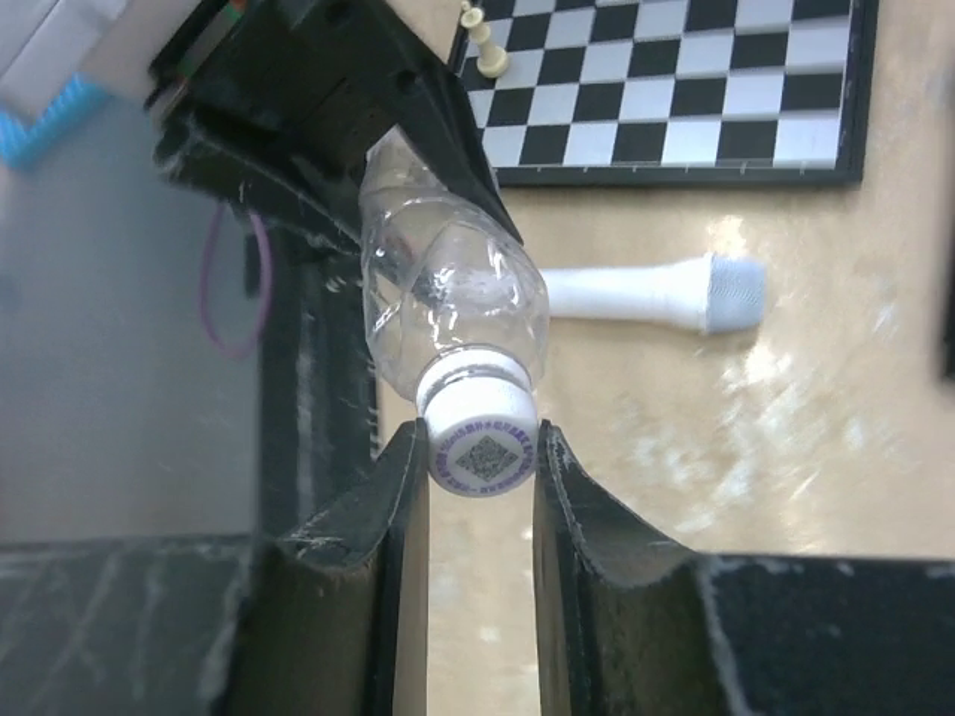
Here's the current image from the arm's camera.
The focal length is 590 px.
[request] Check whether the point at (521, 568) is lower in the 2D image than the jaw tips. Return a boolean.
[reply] True.
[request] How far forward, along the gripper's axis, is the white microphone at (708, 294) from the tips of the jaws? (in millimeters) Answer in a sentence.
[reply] Only counting the approach direction, the white microphone at (708, 294) is forward of the fingertip plane by 168 millimeters.
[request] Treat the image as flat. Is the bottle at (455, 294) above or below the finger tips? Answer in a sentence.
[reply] The bottle at (455, 294) appears above the finger tips in the image.
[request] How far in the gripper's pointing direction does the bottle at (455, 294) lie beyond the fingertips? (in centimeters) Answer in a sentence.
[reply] The remaining forward travel before the fingers are even with the bottle at (455, 294) is 4 centimeters.
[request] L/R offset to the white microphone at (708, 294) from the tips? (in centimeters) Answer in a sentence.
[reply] Measured left/right from the fingertips, the white microphone at (708, 294) sits 13 centimeters to the right.
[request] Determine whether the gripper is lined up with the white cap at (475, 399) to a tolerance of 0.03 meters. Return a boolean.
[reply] True
